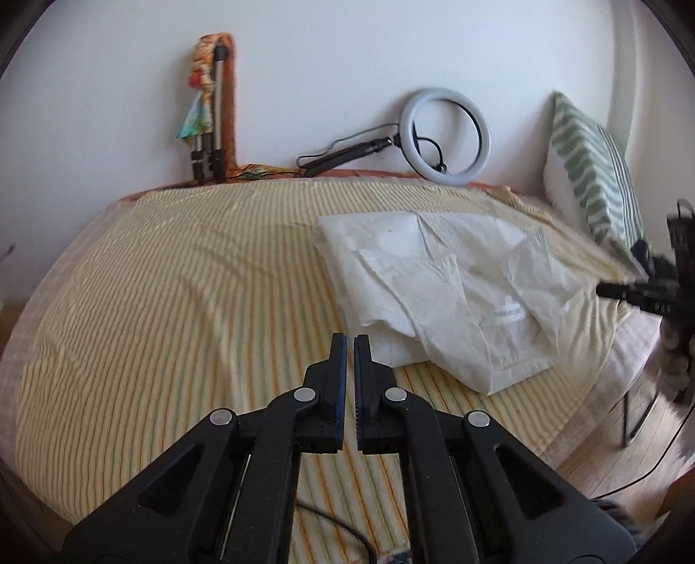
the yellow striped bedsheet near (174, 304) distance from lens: 0.199 m.
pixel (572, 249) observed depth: 0.367 m.
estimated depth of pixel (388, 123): 0.543 m.
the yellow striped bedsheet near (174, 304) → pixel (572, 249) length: 0.607 m.
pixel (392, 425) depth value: 0.068 m.
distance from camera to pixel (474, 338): 0.143 m.
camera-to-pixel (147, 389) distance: 0.132 m.
